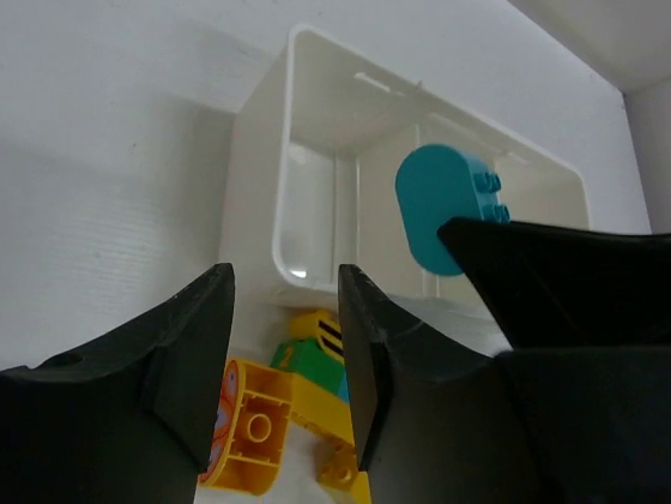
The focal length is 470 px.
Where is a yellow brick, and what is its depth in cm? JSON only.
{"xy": [246, 438], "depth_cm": 22.8}
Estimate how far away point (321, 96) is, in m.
0.303
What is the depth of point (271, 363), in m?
0.288
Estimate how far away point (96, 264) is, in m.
0.246
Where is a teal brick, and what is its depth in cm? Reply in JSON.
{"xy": [442, 208], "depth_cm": 21.7}
